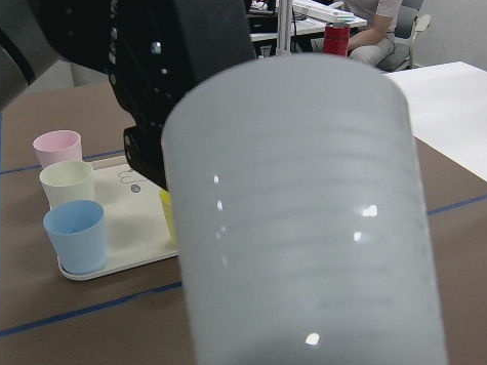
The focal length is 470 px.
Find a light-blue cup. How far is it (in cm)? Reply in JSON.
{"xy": [74, 225], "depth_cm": 65.3}
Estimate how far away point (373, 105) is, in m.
0.149
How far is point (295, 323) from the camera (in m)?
0.119
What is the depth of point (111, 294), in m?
0.617
